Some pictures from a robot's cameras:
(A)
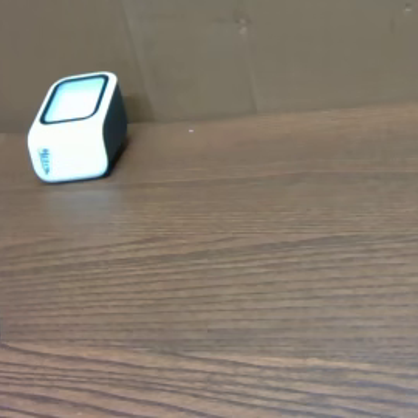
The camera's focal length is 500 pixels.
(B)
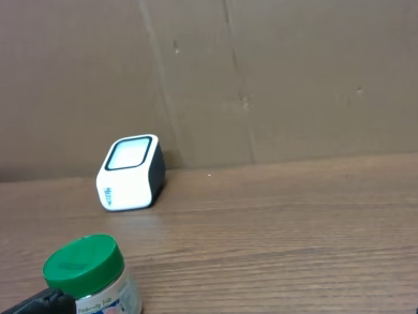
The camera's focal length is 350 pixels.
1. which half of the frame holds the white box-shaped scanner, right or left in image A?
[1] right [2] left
2
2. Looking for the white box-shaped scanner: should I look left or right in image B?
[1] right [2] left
2
